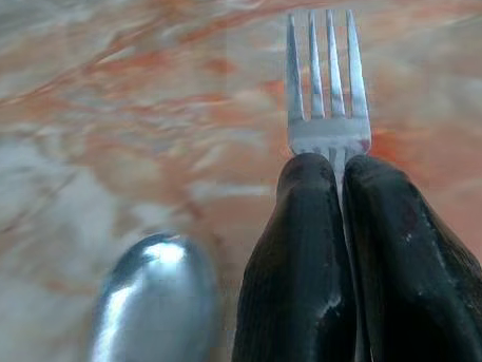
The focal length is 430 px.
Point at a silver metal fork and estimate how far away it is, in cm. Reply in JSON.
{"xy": [334, 134], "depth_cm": 12.1}
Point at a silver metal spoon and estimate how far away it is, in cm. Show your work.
Position in the image: (154, 334)
Opposite edges: (95, 311), (218, 325)
Size in pixels = sqrt((218 - 95)^2 + (325 - 311)^2) = 124 px
Physical size: about 3.8 cm
Depth = focal length * physical size / size in pixels = 430 * 3.8 / 124 = 13.2 cm
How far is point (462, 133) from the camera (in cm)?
21.3
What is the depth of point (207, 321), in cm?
13.5
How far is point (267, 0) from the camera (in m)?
0.37
